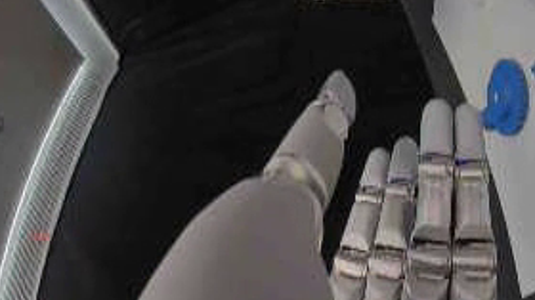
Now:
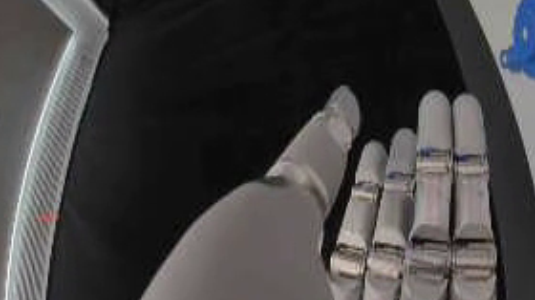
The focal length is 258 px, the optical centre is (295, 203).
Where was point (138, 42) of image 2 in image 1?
[146, 80]
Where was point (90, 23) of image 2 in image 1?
[102, 55]
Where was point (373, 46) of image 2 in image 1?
[368, 105]
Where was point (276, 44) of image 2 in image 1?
[277, 98]
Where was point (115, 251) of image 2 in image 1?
[108, 278]
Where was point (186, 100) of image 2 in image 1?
[189, 141]
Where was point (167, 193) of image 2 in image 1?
[164, 229]
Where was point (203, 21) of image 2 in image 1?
[210, 68]
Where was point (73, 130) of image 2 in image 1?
[76, 154]
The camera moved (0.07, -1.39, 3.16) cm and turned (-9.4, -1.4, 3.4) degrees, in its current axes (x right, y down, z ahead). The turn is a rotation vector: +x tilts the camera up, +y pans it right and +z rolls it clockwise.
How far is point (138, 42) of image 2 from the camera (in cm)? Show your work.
In image 1: (146, 80)
Lens distortion: too large to triangulate
Depth by eye ≈ 118.3 cm
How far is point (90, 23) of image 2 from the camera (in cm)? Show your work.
In image 1: (102, 55)
Lens distortion: too large to triangulate
Depth by eye ≈ 126.7 cm
